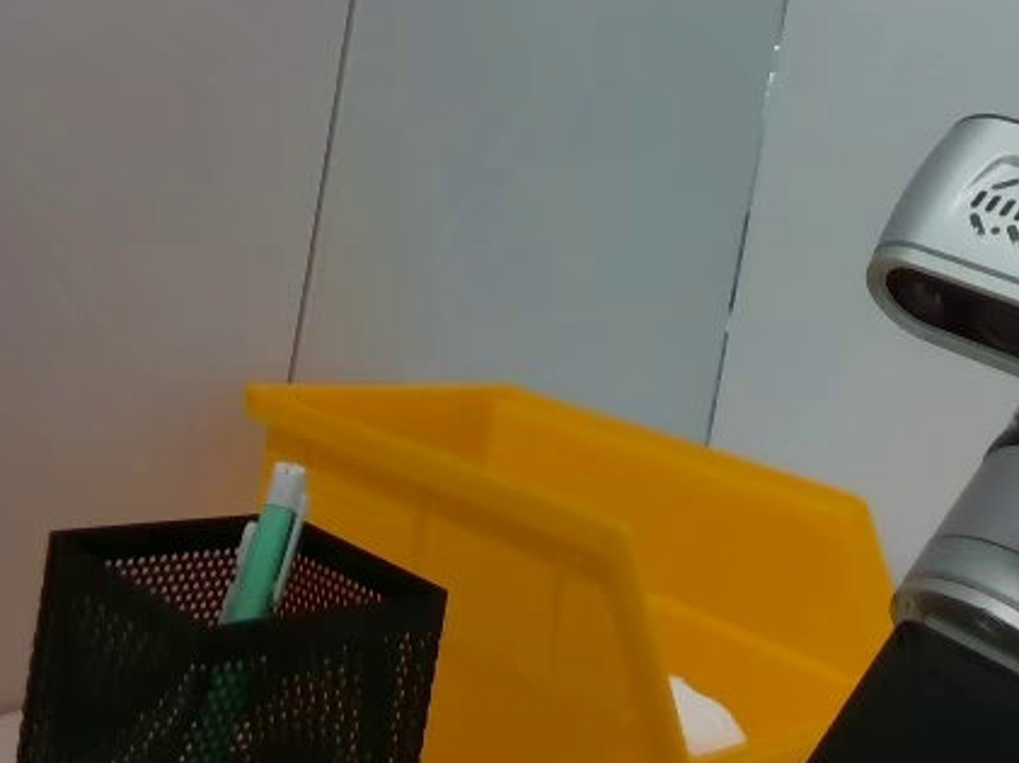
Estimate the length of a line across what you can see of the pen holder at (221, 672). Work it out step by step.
Actual span: about 9.8 cm
Edge pixels: (35, 652), (436, 652)
Span in pixels = 436 - 35 = 401 px
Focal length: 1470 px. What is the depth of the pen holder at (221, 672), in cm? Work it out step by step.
Depth = focal length * actual span / span in pixels = 1470 * 9.8 / 401 = 35.9 cm
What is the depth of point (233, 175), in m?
0.570
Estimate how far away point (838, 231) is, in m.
0.935
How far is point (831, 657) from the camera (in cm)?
52.9
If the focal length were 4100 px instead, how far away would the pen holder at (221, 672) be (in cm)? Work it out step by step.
Depth = focal length * actual span / span in pixels = 4100 * 9.8 / 401 = 100.2 cm
